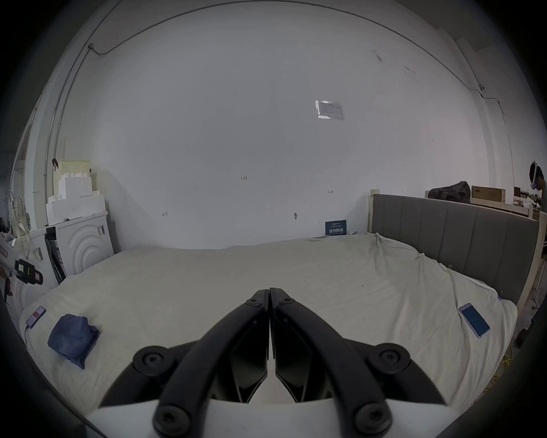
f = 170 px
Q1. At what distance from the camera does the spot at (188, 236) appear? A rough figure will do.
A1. 113 centimeters

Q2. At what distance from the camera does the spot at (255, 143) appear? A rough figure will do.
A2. 105 centimeters

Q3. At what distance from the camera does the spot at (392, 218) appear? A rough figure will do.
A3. 85 centimeters

